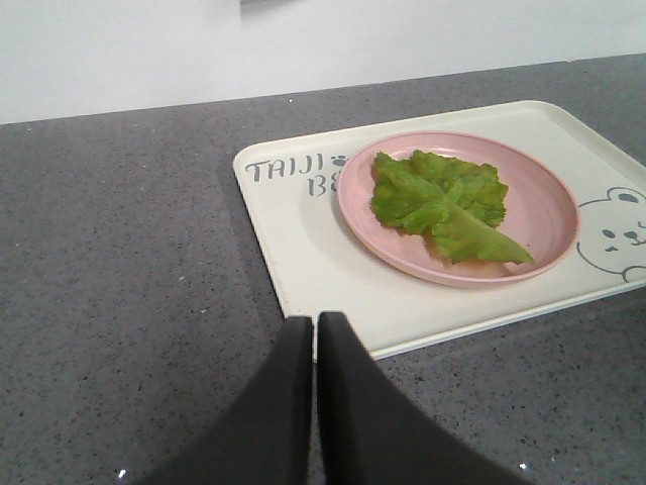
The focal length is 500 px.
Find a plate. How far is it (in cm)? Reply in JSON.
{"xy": [541, 221], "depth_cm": 42.6}
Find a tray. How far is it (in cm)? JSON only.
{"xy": [321, 270], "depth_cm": 38.9}
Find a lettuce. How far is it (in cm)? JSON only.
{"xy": [445, 199], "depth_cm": 41.2}
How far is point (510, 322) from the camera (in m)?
0.35
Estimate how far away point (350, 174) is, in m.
0.45
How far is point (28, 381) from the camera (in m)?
0.32
